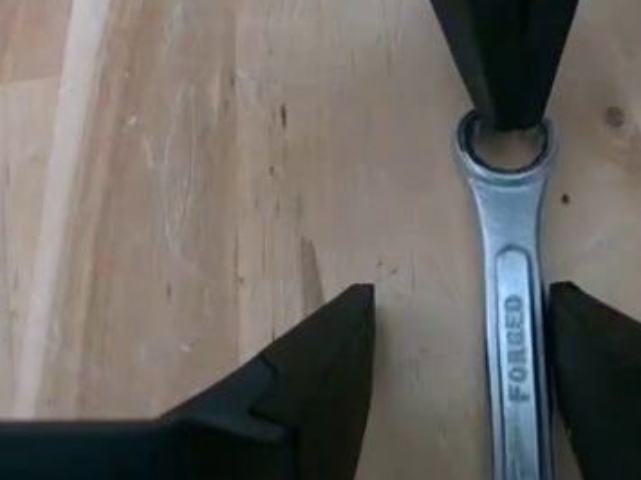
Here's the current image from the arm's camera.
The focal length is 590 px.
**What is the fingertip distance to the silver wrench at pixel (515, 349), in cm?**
~2.8 centimeters

